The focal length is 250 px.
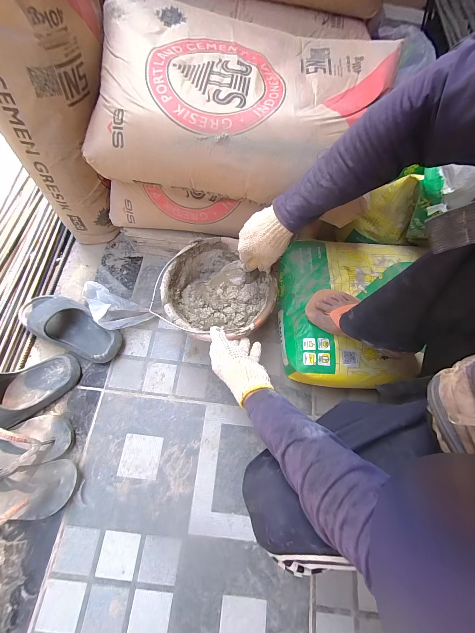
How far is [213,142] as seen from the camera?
43.2 cm

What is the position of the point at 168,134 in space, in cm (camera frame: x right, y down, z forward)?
(-11.9, -31.3, 43.2)

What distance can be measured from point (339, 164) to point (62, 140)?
0.536 meters

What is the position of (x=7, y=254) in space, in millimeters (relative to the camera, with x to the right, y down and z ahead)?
(-663, -179, 726)

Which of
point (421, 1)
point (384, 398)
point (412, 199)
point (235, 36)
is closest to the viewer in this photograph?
point (384, 398)

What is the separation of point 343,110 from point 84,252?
2.436 ft

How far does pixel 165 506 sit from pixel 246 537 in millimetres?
177

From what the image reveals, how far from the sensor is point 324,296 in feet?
1.851

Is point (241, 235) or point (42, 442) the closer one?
point (241, 235)

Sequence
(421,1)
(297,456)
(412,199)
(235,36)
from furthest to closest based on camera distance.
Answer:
(421,1), (412,199), (235,36), (297,456)

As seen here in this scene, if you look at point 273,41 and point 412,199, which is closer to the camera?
point 273,41

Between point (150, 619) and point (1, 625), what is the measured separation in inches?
10.86

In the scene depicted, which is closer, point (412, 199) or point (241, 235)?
point (241, 235)

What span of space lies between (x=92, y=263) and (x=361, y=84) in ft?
2.542

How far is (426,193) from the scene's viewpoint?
527 mm

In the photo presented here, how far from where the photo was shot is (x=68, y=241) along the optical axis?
2.491 ft

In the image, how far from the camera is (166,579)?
0.492 m

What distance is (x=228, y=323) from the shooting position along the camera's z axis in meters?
0.553

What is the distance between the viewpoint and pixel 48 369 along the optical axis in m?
0.605

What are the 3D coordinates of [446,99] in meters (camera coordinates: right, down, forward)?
(0.204, -0.212, 0.246)

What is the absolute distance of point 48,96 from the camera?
0.438 m

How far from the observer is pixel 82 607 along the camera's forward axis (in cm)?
47.7

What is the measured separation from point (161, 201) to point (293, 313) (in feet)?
1.299
